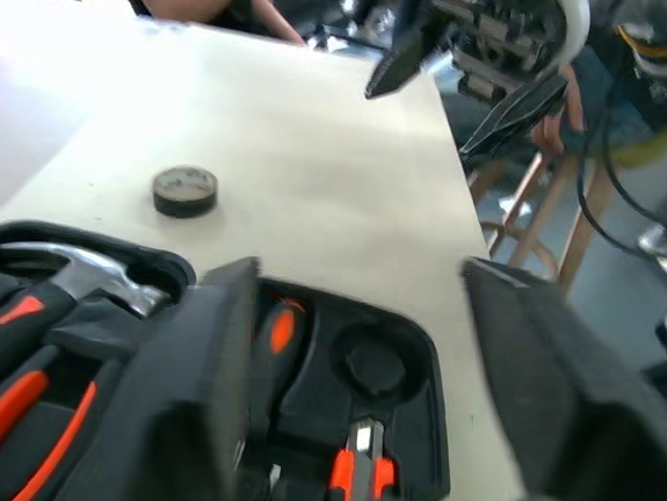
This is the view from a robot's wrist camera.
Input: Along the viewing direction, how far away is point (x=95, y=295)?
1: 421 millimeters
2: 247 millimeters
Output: 2
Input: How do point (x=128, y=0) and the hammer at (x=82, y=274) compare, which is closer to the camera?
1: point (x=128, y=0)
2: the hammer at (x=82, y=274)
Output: 2
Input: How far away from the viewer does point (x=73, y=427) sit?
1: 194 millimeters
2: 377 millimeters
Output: 1
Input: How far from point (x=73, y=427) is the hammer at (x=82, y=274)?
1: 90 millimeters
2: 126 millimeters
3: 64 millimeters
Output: 1
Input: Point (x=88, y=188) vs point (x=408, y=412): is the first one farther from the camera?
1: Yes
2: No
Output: 1
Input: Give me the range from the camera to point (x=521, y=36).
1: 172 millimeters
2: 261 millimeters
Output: 2
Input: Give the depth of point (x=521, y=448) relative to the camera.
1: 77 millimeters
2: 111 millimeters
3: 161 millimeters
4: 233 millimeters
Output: 1
